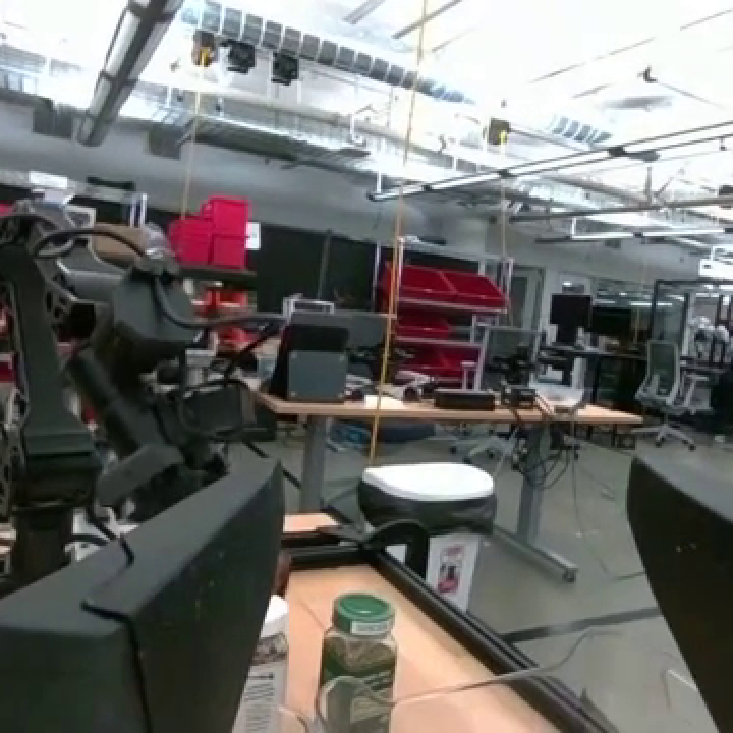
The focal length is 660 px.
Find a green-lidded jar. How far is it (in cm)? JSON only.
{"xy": [357, 640], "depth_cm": 45.5}
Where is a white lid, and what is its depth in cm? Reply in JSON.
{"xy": [420, 481], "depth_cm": 217.5}
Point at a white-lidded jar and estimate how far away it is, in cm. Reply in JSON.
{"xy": [267, 679], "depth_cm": 44.1}
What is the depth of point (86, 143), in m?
4.809
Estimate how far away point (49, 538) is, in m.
0.644
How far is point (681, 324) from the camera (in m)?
5.406
